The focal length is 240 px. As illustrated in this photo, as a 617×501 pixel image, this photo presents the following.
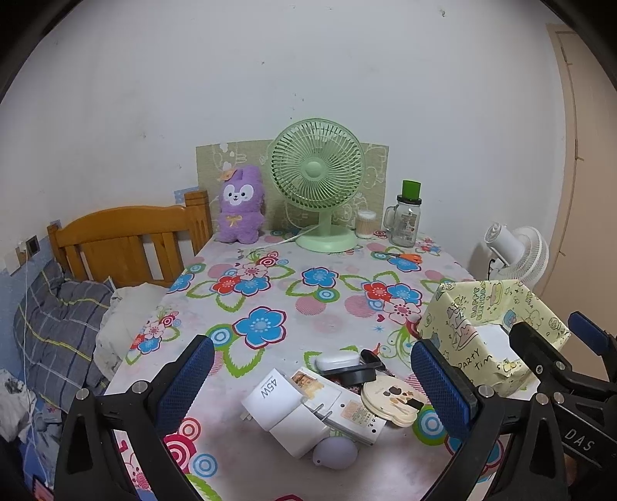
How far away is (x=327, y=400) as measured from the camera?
227 millimetres

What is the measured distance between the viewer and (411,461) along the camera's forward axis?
0.17 metres

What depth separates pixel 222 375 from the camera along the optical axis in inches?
10.61

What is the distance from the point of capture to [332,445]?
0.604 ft

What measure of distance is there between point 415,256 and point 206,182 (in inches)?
25.90

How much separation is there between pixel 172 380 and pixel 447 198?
890mm

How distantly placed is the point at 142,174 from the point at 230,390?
2.510 ft

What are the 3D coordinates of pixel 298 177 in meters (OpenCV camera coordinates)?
(-0.028, -0.197, 0.480)

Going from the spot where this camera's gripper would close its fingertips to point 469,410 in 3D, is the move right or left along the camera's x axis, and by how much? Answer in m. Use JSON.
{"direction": "right", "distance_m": 0.053}

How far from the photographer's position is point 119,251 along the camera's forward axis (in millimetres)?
694

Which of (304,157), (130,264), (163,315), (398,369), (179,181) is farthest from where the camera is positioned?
(130,264)

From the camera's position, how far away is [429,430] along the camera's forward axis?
7.76 inches

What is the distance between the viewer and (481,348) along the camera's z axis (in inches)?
7.29

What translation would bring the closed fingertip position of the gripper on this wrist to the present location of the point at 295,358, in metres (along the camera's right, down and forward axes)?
(-0.021, 0.085, 0.173)

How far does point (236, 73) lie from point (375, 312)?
2.426 feet

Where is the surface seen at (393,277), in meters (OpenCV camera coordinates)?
(0.179, 0.018, 0.493)

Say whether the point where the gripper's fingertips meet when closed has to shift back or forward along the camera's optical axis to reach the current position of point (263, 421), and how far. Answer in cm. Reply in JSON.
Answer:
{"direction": "forward", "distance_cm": 6.7}

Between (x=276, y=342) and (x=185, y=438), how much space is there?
18.7 cm

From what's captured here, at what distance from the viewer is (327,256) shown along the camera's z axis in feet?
1.91

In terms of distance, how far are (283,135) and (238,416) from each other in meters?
0.51

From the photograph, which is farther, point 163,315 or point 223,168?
point 223,168

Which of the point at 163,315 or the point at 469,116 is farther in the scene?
the point at 469,116

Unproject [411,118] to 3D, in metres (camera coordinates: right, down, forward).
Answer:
(0.317, -0.477, 0.588)

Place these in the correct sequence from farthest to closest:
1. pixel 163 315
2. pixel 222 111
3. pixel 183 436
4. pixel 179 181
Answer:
pixel 179 181
pixel 222 111
pixel 163 315
pixel 183 436

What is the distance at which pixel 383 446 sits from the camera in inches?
7.44

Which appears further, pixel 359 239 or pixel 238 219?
pixel 359 239

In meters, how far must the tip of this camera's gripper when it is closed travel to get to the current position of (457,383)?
0.08
